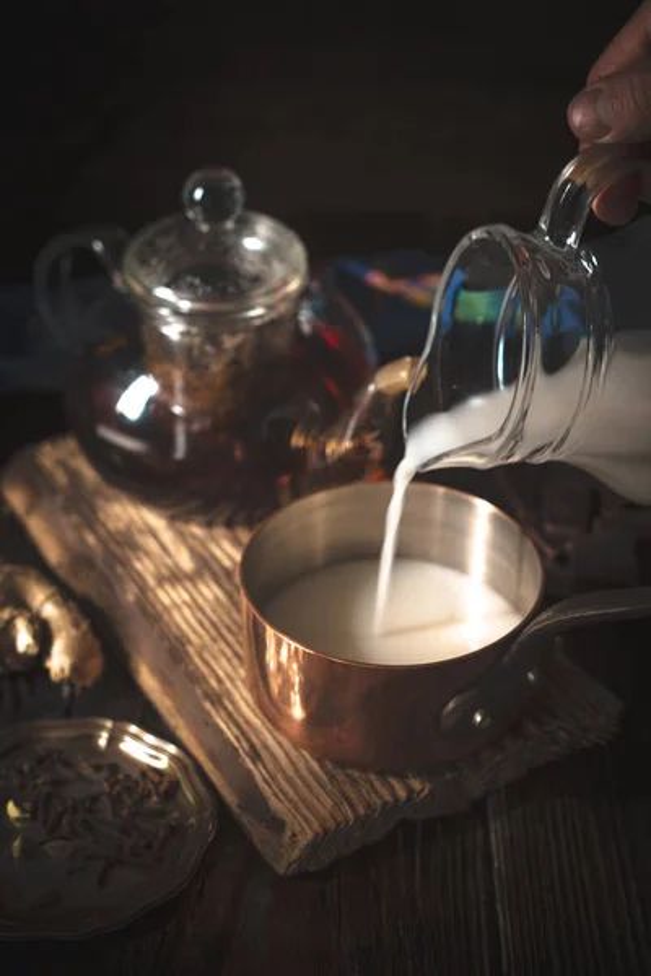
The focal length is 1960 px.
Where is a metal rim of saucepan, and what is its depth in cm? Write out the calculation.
Pixel: (391, 667)
Endpoints: (238, 579), (544, 579)
Span in the image = 544 - 238 = 306 px
Real span ≈ 12.0 cm
Distance from the camera = focal length * real span / span in the image = 1960 * 12.0 / 306 = 76.9 cm
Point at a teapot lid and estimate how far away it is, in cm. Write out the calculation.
Pixel: (217, 254)
Endpoints: (127, 248), (306, 261)
Span in the image = sqrt((306 - 127)^2 + (261 - 248)^2) = 179 px
Real span ≈ 8.0 cm
Distance from the camera = focal length * real span / span in the image = 1960 * 8.0 / 179 = 87.6 cm
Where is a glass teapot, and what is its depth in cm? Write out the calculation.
Pixel: (217, 361)
Endpoints: (57, 238), (370, 475)
Span in the image = sqrt((370 - 57)^2 + (475 - 238)^2) = 393 px
Real span ≈ 17.7 cm
Distance from the camera = focal length * real span / span in the image = 1960 * 17.7 / 393 = 88.3 cm
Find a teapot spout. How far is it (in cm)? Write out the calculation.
Pixel: (357, 433)
Endpoints: (300, 493), (417, 360)
Span in the image = sqrt((417 - 300)^2 + (493 - 360)^2) = 177 px
Real span ≈ 7.9 cm
Distance from the camera = focal length * real span / span in the image = 1960 * 7.9 / 177 = 87.5 cm
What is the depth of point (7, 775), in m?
0.80
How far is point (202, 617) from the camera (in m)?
0.86
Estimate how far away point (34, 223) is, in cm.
116.2
